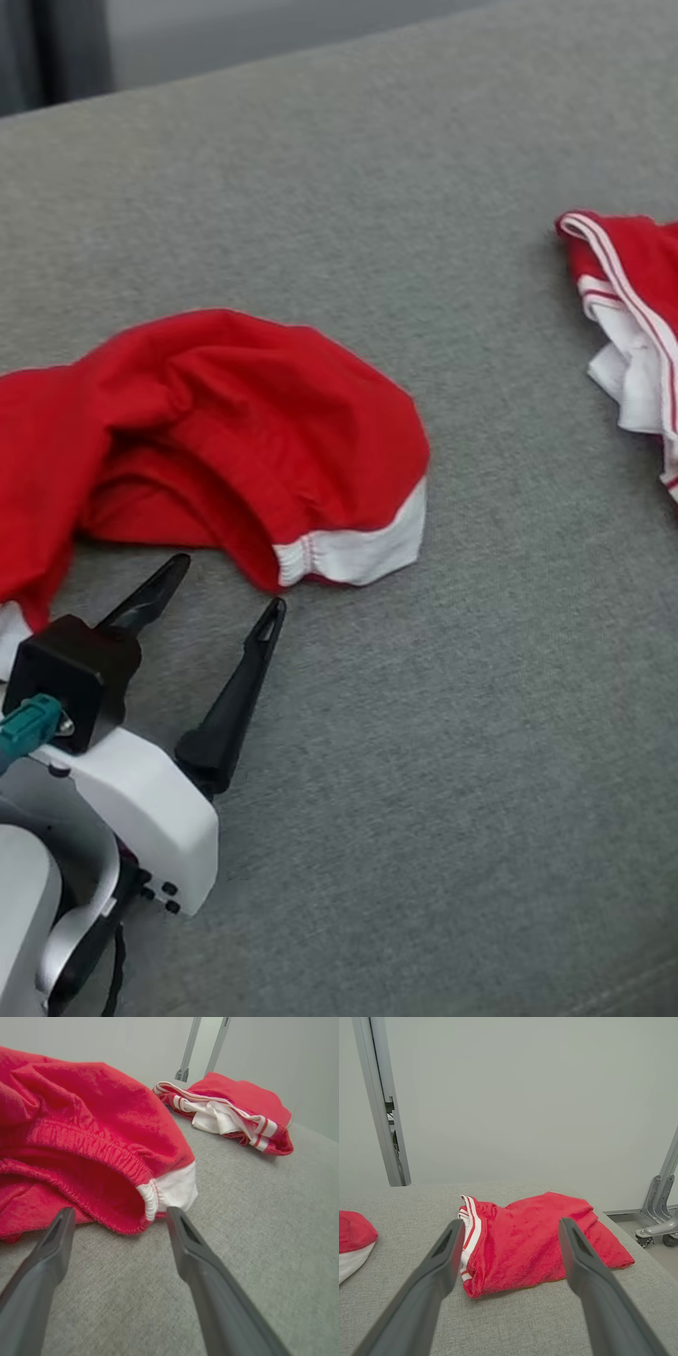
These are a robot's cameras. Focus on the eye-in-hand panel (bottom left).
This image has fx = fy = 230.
the garment at (50,1130) depth estimate: 12.7 centimeters
point (76,1088) distance from viewpoint: 13.9 centimeters
camera-to-point (87,1213) distance: 13.9 centimeters
point (93,1335) observed depth: 9.7 centimeters
